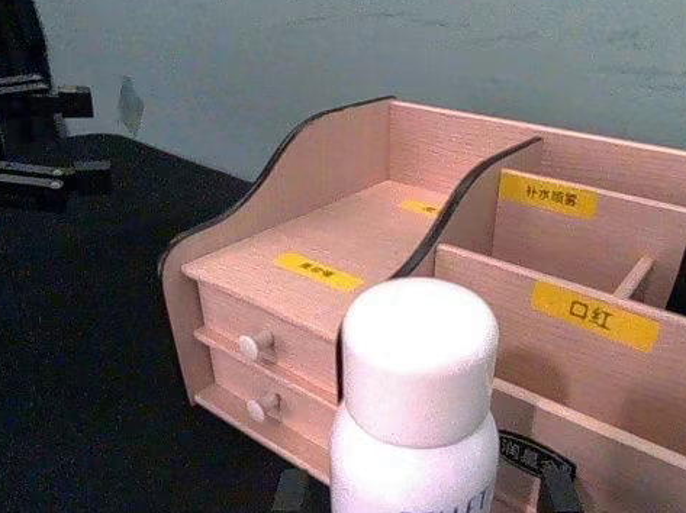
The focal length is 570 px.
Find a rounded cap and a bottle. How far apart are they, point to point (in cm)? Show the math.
Rounded cap: pixel (419, 338), depth ≈ 12.2 cm
Bottle: pixel (412, 436), depth ≈ 12.7 cm
Difference across the image ≈ 2.2 cm
Depth difference = 12.7 - 12.2 = 0.5 cm
Distance = √(difference across the image² + depth difference²) = √(2.2² + 0.5²) = 2.3 cm
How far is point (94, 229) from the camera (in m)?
0.52
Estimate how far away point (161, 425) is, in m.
0.30
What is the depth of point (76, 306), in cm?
40.4
